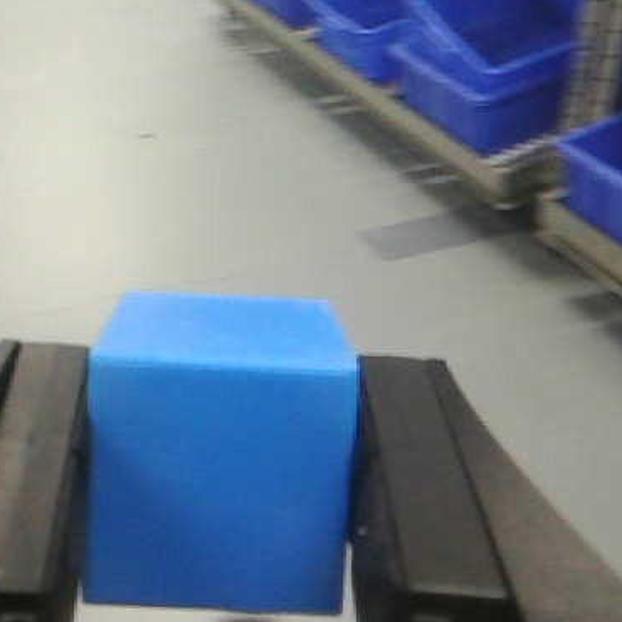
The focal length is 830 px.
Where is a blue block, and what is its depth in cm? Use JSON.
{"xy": [216, 449], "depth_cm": 11.1}
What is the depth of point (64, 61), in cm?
283.5
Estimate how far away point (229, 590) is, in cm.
12.0
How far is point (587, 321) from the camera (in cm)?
164.3
